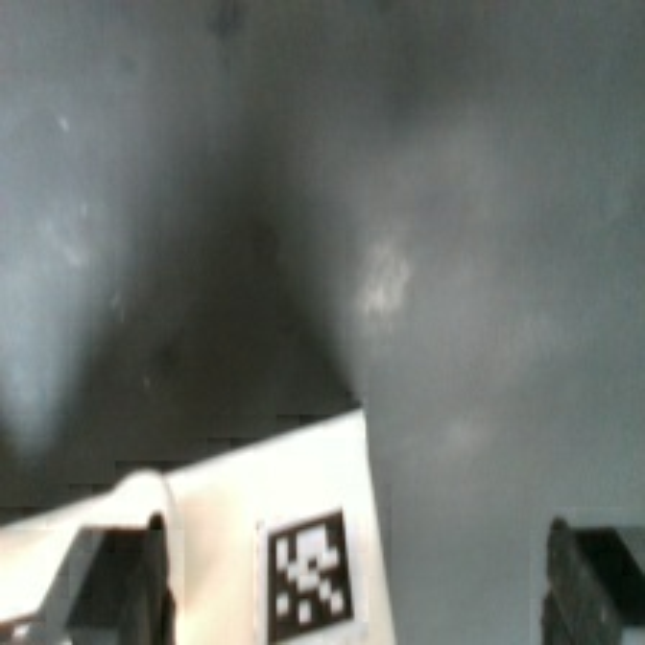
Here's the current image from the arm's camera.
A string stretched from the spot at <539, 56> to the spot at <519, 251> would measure 3.0 cm.
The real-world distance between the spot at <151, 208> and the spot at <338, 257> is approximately 4.8 cm.
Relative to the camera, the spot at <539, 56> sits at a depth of 11.2 cm.
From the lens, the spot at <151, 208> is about 11.3 cm away.
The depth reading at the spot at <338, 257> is 12.2 cm.
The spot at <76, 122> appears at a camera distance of 10.5 cm.
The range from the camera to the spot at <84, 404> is 12.7 cm.
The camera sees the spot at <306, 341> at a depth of 12.9 cm.
